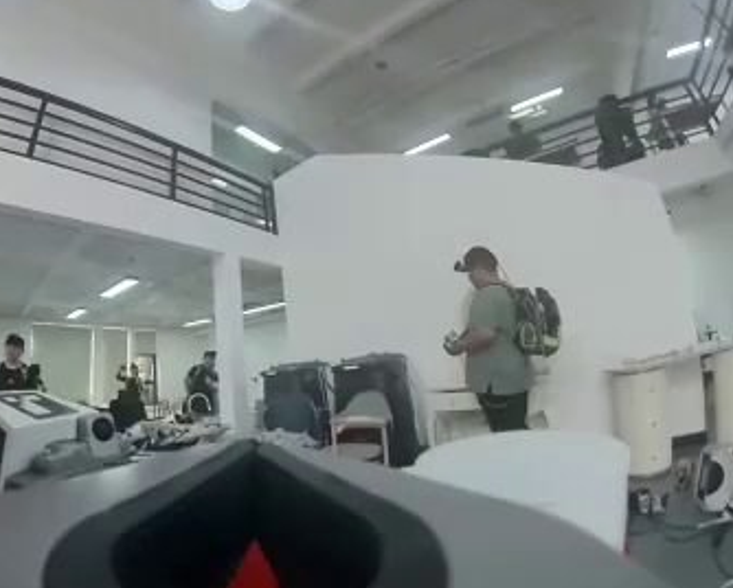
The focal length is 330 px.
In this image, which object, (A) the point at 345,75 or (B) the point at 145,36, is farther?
(A) the point at 345,75

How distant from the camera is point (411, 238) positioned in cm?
329.6

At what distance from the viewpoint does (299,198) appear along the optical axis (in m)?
3.95

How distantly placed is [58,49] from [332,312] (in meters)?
4.26

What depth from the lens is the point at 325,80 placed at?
455.8 centimetres

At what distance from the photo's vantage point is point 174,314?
500.9cm

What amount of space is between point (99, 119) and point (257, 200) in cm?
216.9

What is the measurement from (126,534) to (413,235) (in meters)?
3.34

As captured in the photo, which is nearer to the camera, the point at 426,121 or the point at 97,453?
the point at 97,453

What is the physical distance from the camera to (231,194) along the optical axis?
3742mm

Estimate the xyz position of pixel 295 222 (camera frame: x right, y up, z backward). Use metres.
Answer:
(-0.848, 0.876, -3.919)

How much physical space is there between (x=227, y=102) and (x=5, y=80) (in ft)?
10.43

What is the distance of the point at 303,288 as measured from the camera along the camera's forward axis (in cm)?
373.3

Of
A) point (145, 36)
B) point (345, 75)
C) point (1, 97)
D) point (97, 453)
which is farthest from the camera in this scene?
point (345, 75)

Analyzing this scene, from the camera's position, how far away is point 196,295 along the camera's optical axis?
4.50m

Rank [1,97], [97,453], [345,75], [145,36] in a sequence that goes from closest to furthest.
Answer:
[97,453], [1,97], [145,36], [345,75]

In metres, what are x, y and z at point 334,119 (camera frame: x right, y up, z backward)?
(-0.436, 2.989, -5.297)

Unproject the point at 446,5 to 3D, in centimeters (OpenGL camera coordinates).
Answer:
(135.3, 395.1, -385.2)

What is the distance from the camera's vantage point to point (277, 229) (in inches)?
161.31

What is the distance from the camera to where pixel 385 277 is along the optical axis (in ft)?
10.99

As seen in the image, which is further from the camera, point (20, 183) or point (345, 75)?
point (345, 75)

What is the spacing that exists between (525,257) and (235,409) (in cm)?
316.7

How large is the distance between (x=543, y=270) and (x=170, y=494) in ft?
10.29
